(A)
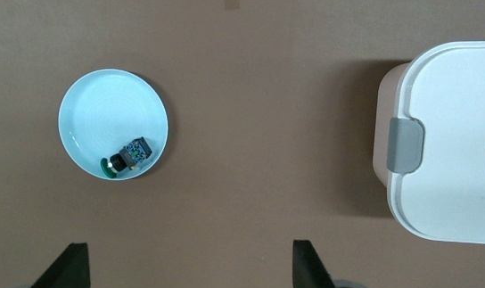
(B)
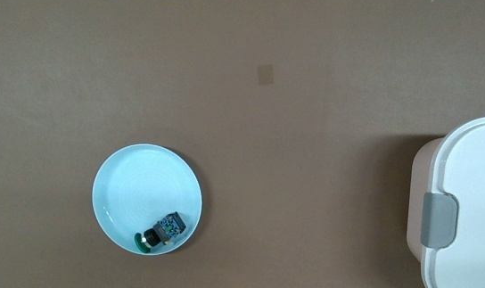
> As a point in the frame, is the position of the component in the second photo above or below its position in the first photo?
below
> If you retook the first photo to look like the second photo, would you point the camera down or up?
up
